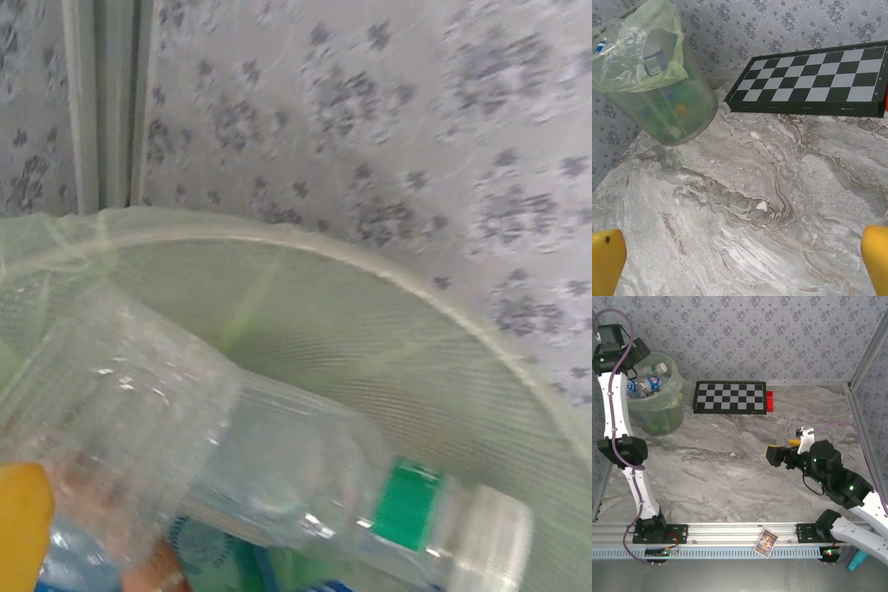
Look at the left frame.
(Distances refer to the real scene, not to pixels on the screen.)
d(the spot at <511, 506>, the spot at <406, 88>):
0.203 m.
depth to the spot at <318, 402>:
0.211 m.
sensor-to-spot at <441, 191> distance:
0.319 m.
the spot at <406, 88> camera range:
0.280 m.
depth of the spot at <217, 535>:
0.255 m.
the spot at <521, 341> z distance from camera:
0.385 m.
